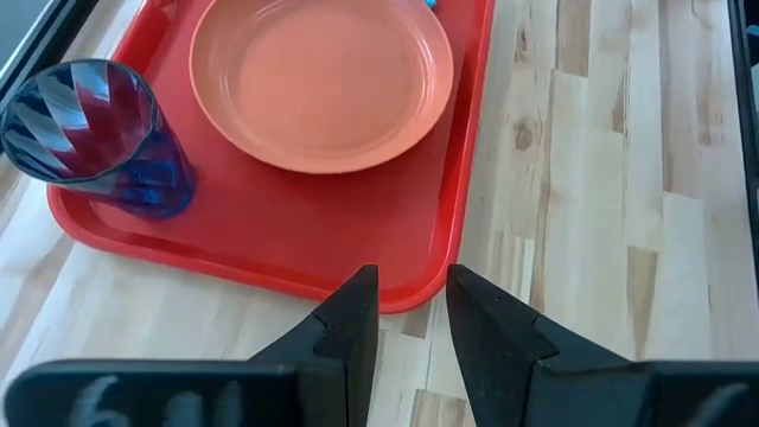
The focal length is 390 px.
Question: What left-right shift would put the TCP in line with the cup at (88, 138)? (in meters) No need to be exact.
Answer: 0.23 meters left

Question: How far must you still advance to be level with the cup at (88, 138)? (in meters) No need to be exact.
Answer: 0.19 meters

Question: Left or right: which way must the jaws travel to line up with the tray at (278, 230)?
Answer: left

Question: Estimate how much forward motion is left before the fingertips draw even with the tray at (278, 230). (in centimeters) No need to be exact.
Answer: 22 centimeters

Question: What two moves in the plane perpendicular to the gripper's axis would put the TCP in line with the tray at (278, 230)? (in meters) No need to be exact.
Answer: 0.10 meters left and 0.07 meters down

